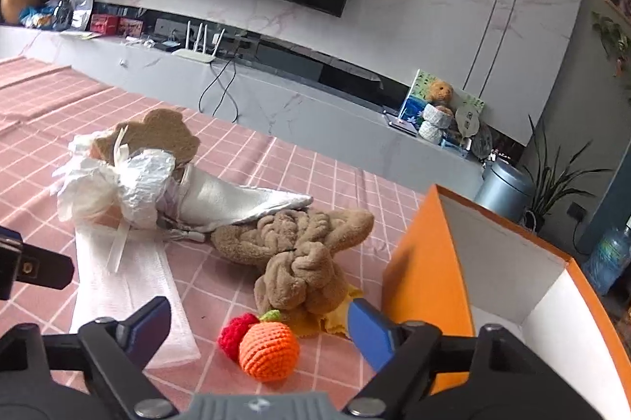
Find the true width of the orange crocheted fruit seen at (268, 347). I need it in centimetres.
3.8 centimetres or so.
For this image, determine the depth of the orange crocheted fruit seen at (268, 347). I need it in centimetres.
Approximately 21.5 centimetres.
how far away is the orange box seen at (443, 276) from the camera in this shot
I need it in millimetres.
Its depth is about 213 millimetres.
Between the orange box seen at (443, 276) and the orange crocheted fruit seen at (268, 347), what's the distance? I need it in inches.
Best guess: 4.8 inches.
